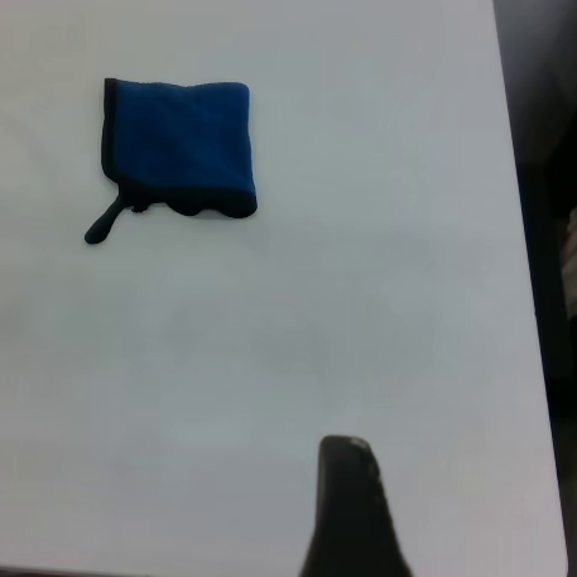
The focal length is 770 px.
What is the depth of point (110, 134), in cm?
58.0
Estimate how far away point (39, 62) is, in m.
0.61
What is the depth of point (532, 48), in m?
0.91
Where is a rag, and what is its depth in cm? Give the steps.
Location: (184, 144)
Endpoints: (101, 161), (251, 166)
Span in the image = √((251 − 101)² + (166 − 161)²) = 150 px
True span ≈ 11.2 cm
Distance from the camera = focal length × true span / span in the image = 770 × 11.2 / 150 = 57.5 cm
